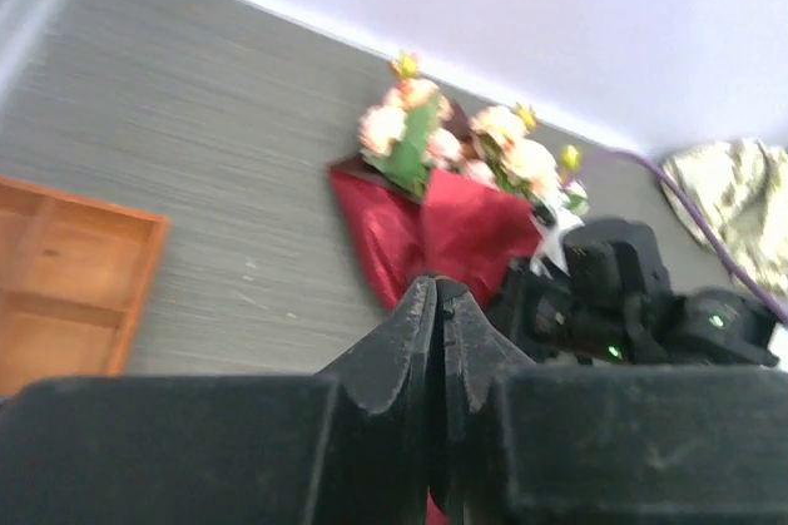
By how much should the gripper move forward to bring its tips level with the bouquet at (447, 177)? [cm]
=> 33.1 cm
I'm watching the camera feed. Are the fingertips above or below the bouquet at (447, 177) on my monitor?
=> below
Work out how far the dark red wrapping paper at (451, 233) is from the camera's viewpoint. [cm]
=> 58.2 cm
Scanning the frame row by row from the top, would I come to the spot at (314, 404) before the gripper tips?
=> no
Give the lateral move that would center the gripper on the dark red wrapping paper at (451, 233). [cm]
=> 0.9 cm to the right
